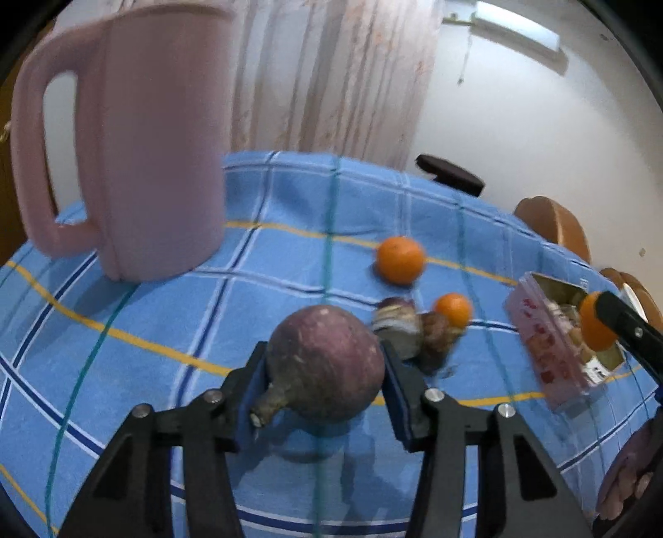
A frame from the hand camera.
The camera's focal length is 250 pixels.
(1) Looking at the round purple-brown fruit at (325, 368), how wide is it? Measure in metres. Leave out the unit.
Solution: 0.046
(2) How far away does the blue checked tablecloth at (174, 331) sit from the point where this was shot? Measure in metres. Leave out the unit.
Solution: 0.143
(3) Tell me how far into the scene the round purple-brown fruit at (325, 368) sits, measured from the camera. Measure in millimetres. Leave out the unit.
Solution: 83
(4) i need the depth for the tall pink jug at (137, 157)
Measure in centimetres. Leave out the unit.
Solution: 11.4
